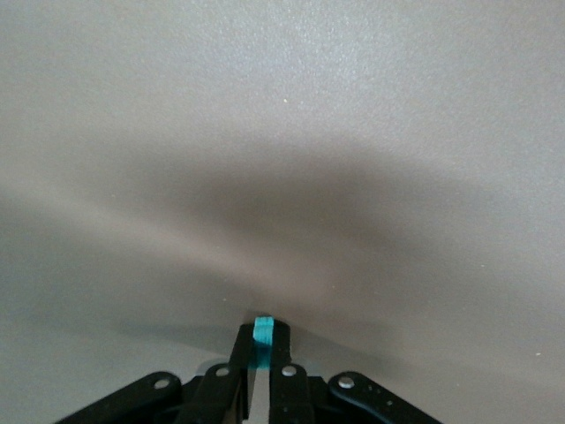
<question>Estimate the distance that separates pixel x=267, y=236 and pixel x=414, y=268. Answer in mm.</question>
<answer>around 64 millimeters</answer>
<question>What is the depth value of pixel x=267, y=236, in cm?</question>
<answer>around 14.6 centimeters</answer>
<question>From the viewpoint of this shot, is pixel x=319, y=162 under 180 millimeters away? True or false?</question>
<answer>true</answer>
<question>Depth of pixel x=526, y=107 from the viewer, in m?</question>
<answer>around 0.127 meters</answer>
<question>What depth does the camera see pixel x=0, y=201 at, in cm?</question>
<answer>around 14.8 centimeters</answer>
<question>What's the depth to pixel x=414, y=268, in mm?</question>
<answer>around 146 millimeters</answer>
